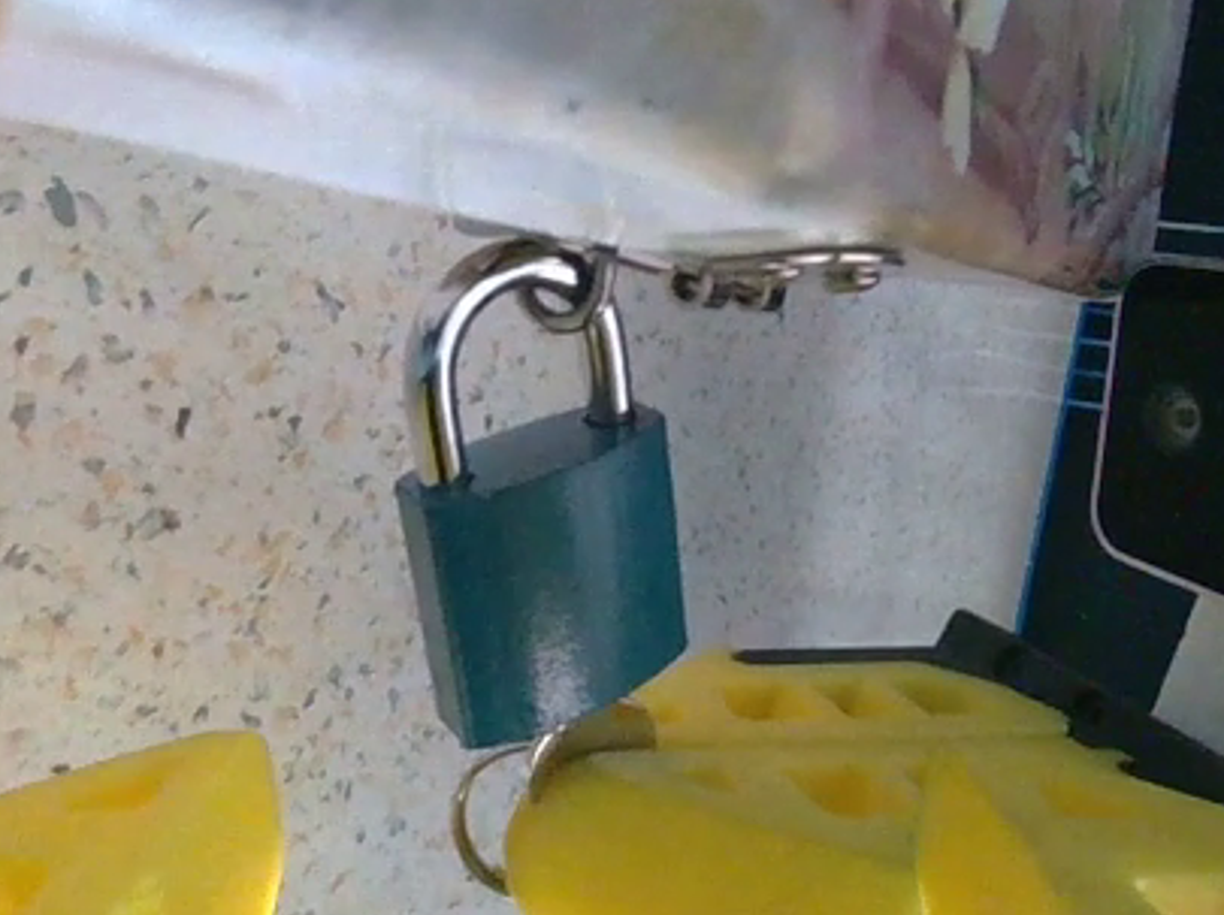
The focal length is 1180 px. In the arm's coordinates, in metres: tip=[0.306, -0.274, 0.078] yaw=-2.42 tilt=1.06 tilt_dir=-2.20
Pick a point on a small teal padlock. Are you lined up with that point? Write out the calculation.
Small teal padlock: pixel (545, 581)
Where the gripper would land, going straight down: (64, 596)
Gap right in the picture ≈ 0.005 m
Gap up in the picture ≈ 0.014 m
Picture right, in the arm's axes = (cos(yaw), sin(yaw)) = (cos(-2.42), sin(-2.42)) = (-0.751, -0.661)
Picture up, in the arm's axes = (-sin(yaw), cos(yaw)) = (0.661, -0.751)
Move = gap right · picture right + gap up · picture up = 0.005 · (-0.751, -0.661) + 0.014 · (0.661, -0.751) = (0.005, -0.014) m
Target = tip + move = (0.306, -0.274) + (0.005, -0.014) = (0.311, -0.288) m
Length of the move = √(0.005² + (-0.014)²) = 0.015 m
Lined up (within 0.02 m)? 0.015 < 0.02, so yes
